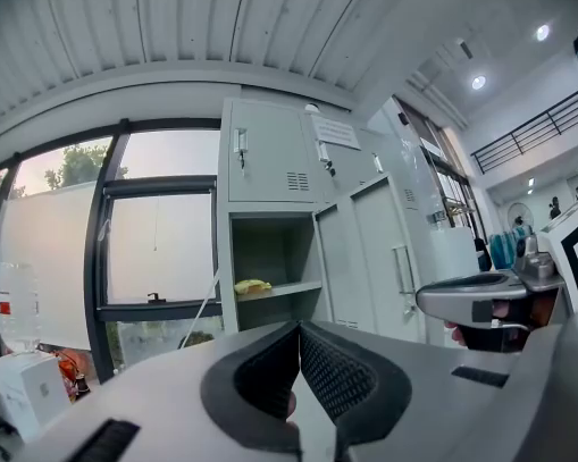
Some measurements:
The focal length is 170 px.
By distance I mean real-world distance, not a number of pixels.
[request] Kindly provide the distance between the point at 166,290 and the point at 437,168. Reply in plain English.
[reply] The 3D distance between the point at 166,290 and the point at 437,168 comes to 464.6 cm.
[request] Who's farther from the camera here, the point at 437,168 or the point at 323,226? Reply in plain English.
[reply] Between the point at 437,168 and the point at 323,226, the more distant from the lens is the point at 437,168.
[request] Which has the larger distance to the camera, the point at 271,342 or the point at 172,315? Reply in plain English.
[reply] Given the point at 271,342 and the point at 172,315, the farther one from the lens is the point at 172,315.
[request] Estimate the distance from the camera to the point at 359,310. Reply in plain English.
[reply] The z-distance from the camera to the point at 359,310 is 34.9 cm.
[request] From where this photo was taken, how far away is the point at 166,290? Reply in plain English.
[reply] Relative to the camera, the point at 166,290 sits at a depth of 88.6 cm.
